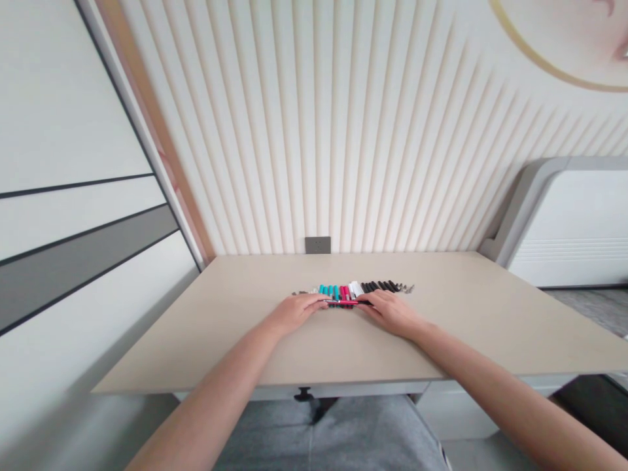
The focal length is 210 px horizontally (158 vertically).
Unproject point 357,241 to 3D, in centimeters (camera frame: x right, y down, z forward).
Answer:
(15.3, 2.6, 71.3)

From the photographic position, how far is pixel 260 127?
495mm

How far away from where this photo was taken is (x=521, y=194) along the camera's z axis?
58.5cm

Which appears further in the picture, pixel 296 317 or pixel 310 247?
pixel 310 247

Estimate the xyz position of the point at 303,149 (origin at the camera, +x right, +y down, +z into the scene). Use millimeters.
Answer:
(-27, -292, 526)

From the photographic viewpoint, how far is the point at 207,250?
733 mm

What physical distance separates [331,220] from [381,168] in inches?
9.70

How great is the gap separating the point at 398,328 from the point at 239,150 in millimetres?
634

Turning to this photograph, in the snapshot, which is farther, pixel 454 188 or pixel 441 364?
pixel 454 188

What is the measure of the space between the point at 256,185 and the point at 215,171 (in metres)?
0.113

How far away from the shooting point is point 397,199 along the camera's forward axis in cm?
62.7

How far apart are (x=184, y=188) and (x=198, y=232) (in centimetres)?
19.0

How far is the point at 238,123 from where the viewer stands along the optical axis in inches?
19.27

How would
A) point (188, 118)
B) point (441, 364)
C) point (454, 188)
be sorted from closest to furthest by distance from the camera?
point (441, 364) → point (188, 118) → point (454, 188)

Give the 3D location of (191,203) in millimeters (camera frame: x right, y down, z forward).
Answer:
(-359, -124, 620)

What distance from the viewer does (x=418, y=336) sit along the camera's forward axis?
0.358 m

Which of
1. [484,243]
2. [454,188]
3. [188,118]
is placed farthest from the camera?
[484,243]

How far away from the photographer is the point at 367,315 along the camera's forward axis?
0.439 m

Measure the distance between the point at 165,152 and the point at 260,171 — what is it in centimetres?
23.5

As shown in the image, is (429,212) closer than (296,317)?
No

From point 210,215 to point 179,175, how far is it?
161mm

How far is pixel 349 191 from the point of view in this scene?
60.5 centimetres

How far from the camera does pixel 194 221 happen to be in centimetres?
65.7
